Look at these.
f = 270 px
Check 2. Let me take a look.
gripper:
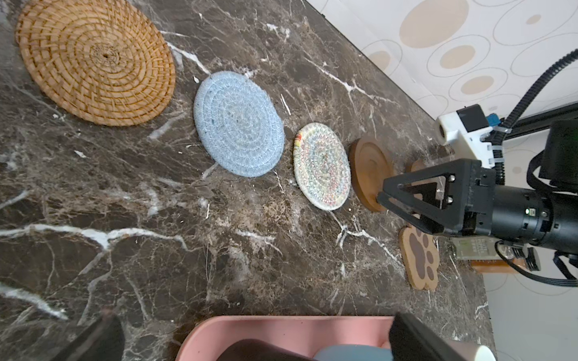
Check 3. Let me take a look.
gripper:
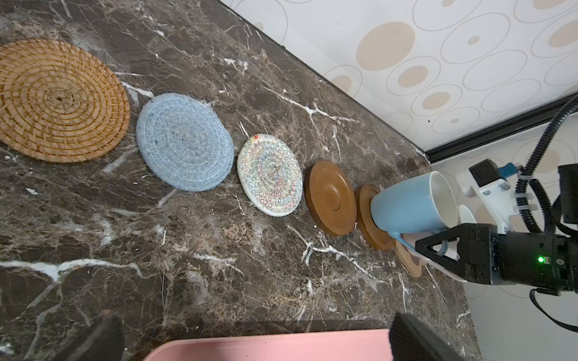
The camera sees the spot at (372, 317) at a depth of 41.6 cm.
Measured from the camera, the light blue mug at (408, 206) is 42.9 cm away.
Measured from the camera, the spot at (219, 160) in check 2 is 24.3 cm away.
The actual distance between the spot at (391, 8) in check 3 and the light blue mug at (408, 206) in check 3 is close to 31.4 cm.
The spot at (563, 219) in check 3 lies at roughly 32.0 cm from the camera.
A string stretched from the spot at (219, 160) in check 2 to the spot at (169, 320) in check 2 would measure 12.6 cm.
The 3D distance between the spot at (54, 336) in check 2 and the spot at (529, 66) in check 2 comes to 82.9 cm.
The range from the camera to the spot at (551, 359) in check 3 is 62.4 cm.
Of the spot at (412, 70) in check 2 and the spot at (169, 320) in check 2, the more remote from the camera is the spot at (412, 70) in check 2.
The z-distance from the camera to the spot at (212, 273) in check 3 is 26.1 cm.
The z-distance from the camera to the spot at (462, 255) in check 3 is 37.7 cm.
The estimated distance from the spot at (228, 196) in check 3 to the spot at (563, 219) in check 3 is 35.3 cm.
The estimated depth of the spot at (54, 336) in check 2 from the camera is 14.6 cm.
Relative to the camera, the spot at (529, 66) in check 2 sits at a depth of 60.8 cm.
